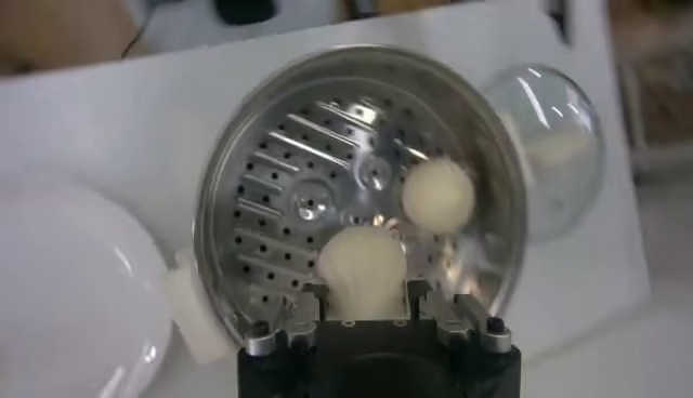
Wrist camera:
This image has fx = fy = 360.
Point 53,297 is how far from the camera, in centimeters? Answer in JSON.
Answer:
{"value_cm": 41.5}
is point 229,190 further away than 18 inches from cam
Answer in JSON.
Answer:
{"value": false}
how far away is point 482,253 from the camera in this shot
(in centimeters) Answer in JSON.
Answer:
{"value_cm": 37.8}
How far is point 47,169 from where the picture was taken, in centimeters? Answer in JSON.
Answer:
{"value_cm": 41.1}
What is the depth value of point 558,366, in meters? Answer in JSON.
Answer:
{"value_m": 0.577}
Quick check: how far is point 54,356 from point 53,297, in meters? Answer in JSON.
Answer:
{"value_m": 0.069}
